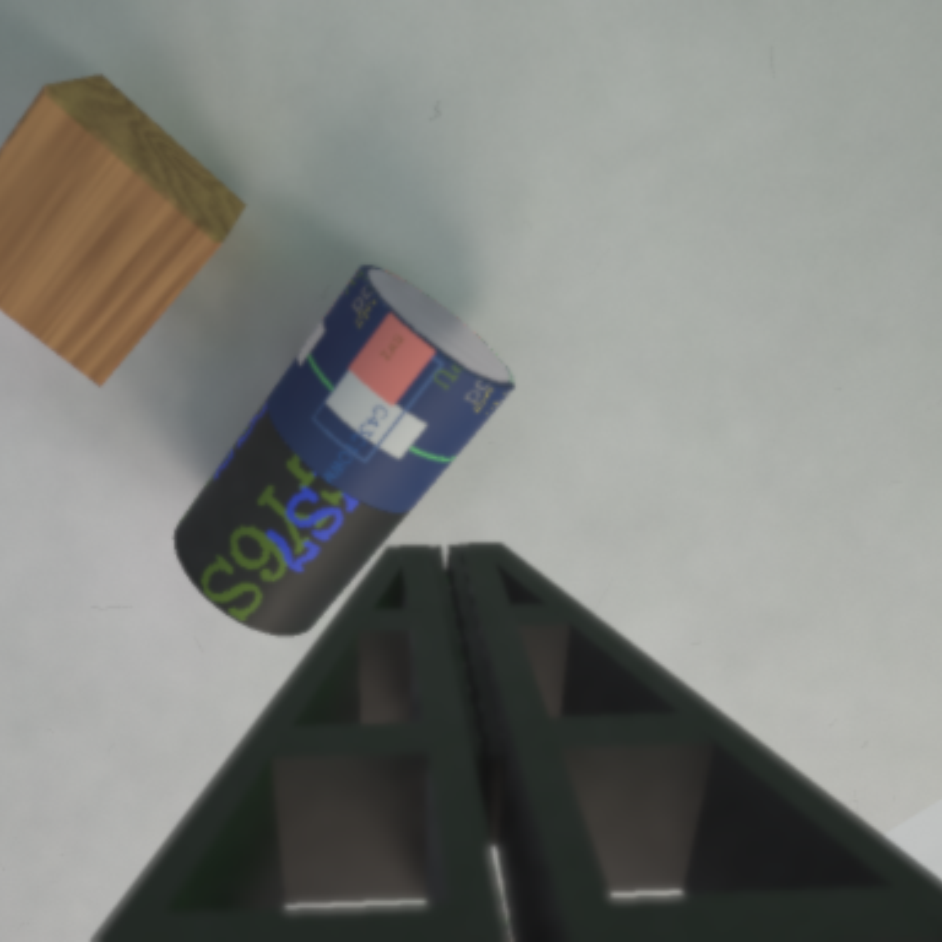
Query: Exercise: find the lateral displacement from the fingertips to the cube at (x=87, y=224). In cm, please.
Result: 4.8 to the left
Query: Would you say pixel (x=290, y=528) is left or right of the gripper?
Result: left
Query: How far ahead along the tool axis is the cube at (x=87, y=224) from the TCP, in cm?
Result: 4.4
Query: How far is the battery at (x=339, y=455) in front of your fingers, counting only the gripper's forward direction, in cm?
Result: 4.2
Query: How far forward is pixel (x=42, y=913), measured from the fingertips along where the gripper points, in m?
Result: 0.075
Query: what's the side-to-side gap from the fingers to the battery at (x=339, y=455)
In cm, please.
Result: 1.2 to the left
